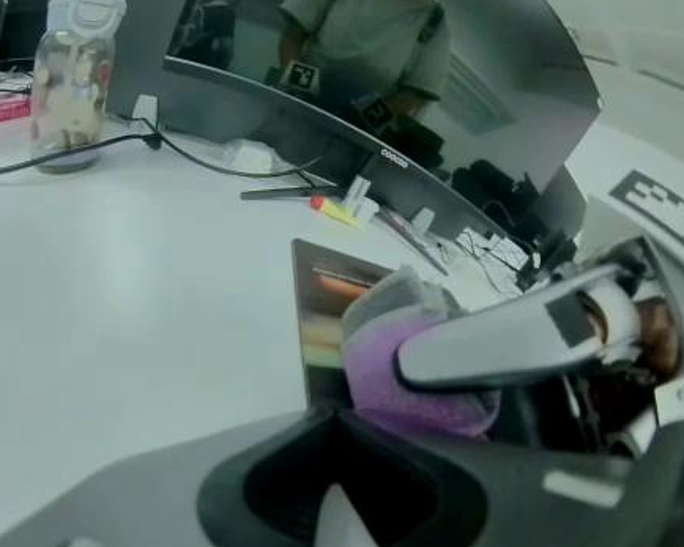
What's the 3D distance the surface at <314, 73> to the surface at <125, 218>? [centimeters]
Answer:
24.7 centimeters
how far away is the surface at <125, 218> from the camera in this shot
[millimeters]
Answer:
143 millimeters
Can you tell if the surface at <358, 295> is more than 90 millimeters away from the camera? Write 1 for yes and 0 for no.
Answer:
1
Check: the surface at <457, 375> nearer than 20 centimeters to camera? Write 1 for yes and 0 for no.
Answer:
1
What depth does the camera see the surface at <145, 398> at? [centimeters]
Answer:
7.5 centimeters
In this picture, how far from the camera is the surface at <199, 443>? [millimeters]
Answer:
81 millimeters
